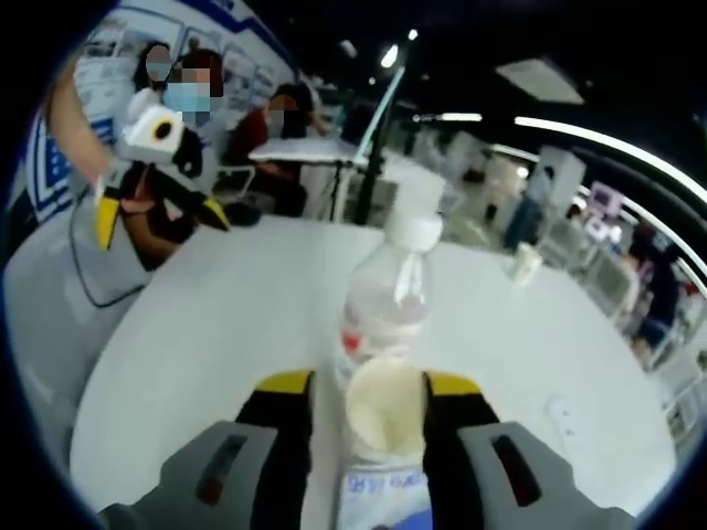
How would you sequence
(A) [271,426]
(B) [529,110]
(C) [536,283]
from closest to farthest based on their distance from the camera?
(A) [271,426]
(C) [536,283]
(B) [529,110]

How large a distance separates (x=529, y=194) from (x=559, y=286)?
2820 millimetres

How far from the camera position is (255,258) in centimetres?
35.2

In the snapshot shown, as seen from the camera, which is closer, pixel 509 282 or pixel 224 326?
pixel 224 326

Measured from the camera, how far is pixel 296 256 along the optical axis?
381mm

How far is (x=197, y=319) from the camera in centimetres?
22.5

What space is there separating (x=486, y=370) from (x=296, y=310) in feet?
0.84

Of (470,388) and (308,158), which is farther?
(308,158)

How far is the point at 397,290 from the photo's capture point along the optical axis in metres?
0.14

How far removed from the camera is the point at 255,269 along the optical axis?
32.9 centimetres

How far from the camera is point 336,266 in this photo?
383mm

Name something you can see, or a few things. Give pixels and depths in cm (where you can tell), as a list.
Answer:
- cup (384, 406)
- bottle (380, 305): 14.1 cm

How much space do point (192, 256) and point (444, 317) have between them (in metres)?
0.42

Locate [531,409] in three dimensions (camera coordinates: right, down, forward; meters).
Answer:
(0.216, 0.179, 0.204)

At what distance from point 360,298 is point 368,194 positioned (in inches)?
23.69

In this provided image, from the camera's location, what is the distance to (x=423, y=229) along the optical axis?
0.12 metres

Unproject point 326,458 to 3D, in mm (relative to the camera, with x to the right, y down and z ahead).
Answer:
(-31, 155, 145)

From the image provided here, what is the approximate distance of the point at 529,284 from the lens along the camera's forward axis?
0.50m
